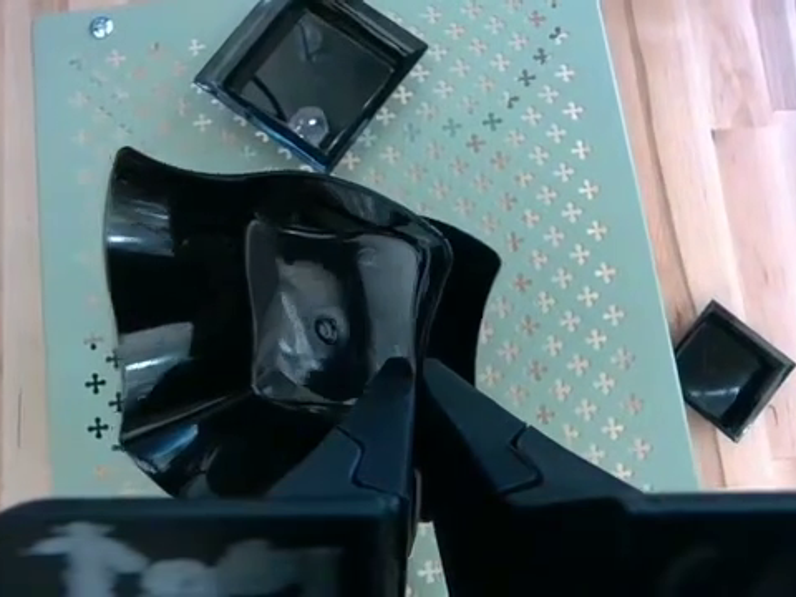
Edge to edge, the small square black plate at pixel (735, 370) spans 6.1 centimeters.
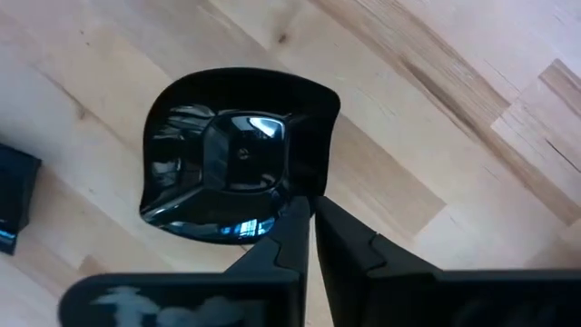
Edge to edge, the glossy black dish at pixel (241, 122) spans 9.1 centimeters.
